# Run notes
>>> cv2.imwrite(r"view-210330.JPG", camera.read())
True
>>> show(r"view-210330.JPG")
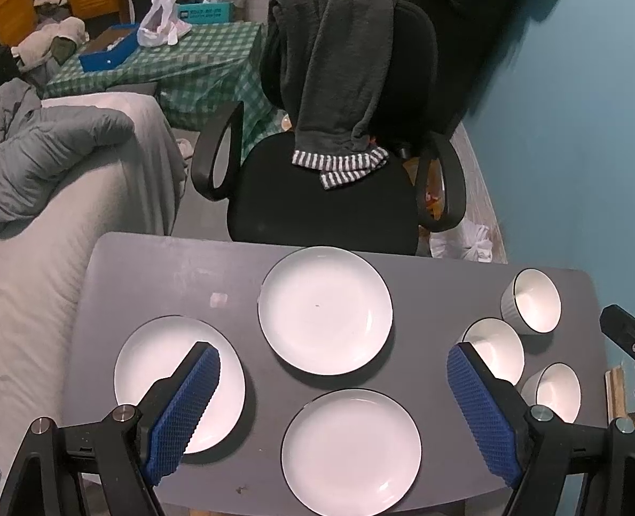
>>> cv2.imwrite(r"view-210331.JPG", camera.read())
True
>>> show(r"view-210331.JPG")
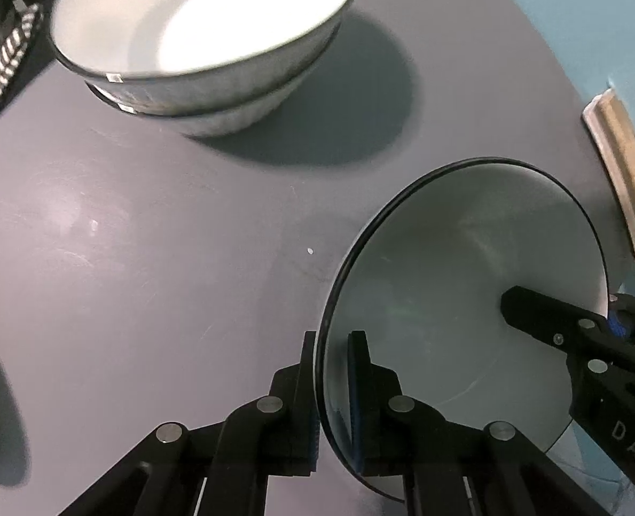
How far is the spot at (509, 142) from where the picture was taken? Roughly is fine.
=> 174 millimetres.
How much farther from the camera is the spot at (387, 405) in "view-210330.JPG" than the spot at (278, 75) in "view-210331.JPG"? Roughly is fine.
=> 275 millimetres.
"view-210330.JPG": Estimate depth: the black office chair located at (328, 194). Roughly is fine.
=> 811 millimetres.
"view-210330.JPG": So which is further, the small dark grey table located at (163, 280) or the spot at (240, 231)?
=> The spot at (240, 231).
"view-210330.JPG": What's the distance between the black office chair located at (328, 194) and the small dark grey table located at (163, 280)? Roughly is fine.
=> 491 millimetres.
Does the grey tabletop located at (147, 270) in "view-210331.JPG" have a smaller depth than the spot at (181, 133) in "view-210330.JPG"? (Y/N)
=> Y.
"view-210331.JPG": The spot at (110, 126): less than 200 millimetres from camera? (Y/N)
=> Y.
